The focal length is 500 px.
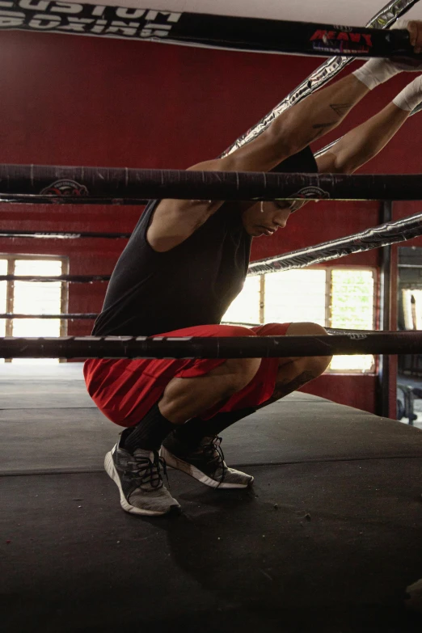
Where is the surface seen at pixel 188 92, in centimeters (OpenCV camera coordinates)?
(-22, -218, 487)

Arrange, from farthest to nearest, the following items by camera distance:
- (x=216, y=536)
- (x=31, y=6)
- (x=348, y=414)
(x=348, y=414) > (x=216, y=536) > (x=31, y=6)

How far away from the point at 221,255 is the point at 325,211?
13.6ft

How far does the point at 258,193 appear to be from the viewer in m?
0.73

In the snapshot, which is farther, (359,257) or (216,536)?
(359,257)

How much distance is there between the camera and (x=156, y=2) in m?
4.29

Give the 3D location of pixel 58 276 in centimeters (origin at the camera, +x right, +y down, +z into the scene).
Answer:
(-85, -22, 280)

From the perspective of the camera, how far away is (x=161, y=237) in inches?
39.8

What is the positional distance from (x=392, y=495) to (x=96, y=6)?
1037 mm

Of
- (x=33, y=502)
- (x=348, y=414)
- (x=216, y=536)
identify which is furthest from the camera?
(x=348, y=414)

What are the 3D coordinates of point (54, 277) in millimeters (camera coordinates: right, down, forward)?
(-884, -219, 2830)

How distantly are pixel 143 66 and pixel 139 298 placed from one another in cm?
441

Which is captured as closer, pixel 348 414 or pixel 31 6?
pixel 31 6

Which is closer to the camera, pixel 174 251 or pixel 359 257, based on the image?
pixel 174 251

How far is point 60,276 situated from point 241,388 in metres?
2.00

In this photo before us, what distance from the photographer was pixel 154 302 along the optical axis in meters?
1.09

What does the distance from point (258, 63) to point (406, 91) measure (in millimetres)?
4333

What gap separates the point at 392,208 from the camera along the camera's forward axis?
5141 mm

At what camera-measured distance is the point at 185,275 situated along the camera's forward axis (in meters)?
1.08

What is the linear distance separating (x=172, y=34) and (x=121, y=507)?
0.82 m

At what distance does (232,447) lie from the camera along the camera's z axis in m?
1.51

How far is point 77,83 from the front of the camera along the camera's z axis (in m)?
4.66

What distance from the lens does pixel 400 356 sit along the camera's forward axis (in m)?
5.25
